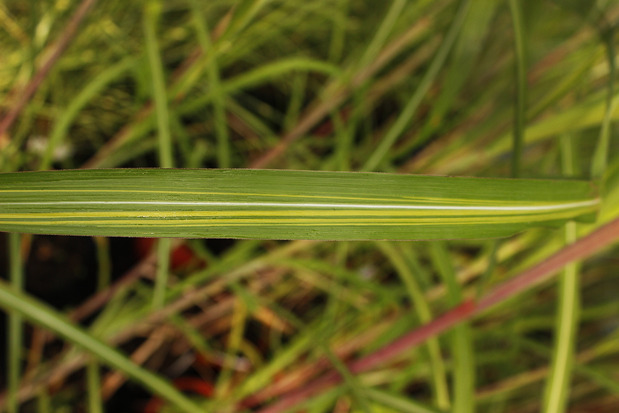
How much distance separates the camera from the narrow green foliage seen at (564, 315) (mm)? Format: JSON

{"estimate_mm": 126}

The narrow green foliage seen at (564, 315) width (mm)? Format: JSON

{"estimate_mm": 7}

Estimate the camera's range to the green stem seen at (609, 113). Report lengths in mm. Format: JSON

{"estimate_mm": 110}

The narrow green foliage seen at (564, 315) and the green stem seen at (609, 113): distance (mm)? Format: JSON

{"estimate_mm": 64}

